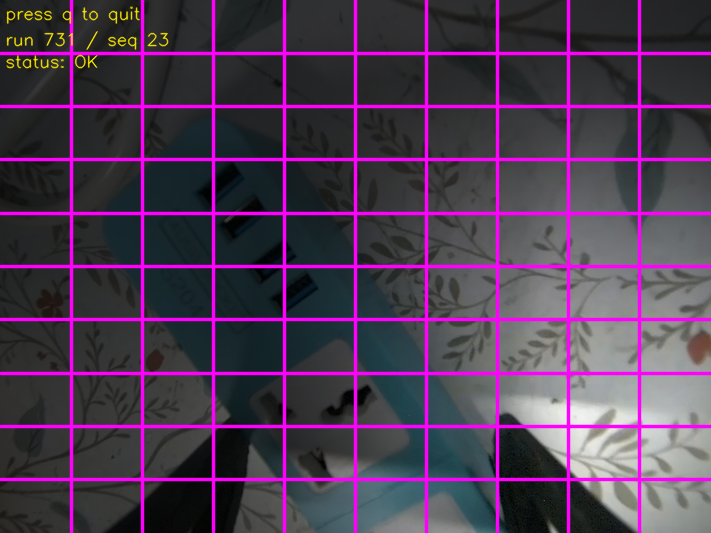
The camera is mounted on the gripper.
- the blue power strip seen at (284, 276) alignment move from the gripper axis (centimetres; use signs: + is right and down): -2.3, -5.1
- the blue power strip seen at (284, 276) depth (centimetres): 7.5
